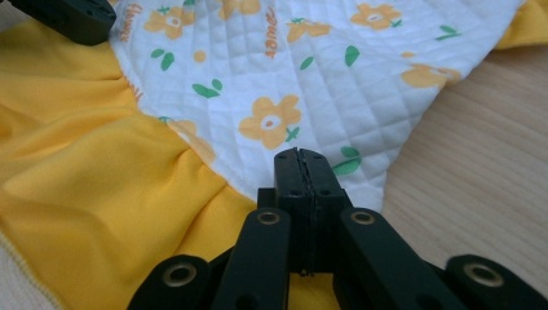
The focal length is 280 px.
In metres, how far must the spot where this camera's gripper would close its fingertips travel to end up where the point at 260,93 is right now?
0.036

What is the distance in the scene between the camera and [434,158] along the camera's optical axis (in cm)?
12.6

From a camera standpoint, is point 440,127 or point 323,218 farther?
point 440,127

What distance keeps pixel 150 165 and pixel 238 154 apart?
1.16 inches

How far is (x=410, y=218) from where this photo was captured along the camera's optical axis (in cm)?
11.3

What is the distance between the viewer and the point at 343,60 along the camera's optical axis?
123 mm

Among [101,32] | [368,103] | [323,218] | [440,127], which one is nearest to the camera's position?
[323,218]

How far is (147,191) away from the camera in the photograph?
0.299 ft

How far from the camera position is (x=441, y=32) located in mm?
138

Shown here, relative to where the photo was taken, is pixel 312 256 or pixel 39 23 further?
pixel 39 23

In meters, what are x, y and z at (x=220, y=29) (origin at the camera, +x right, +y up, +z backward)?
(-0.029, 0.069, -0.155)

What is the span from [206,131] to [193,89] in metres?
0.044

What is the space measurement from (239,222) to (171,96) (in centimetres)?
8.1

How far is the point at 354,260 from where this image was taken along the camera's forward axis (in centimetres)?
6.2

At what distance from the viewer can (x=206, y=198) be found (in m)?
0.091

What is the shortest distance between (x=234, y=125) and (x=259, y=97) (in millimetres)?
18

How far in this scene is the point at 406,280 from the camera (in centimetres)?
5.1

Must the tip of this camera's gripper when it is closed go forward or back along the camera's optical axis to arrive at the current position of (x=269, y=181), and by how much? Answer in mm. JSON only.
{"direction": "back", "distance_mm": 19}

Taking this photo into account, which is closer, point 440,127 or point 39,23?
point 440,127

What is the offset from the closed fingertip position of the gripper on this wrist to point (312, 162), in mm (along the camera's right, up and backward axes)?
(3, 4, 24)

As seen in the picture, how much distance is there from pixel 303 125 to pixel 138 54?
0.106 meters

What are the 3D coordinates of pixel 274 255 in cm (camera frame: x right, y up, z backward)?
(0.0, -2.0, -5.7)

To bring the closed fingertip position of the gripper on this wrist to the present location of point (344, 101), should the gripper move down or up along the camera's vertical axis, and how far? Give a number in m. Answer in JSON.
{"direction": "up", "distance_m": 0.028}

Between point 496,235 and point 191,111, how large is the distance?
0.424 ft

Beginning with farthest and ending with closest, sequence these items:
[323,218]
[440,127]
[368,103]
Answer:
[440,127], [368,103], [323,218]

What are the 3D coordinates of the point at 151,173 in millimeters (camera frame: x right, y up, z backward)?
(-41, -6, -93)

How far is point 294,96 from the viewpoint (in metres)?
0.113
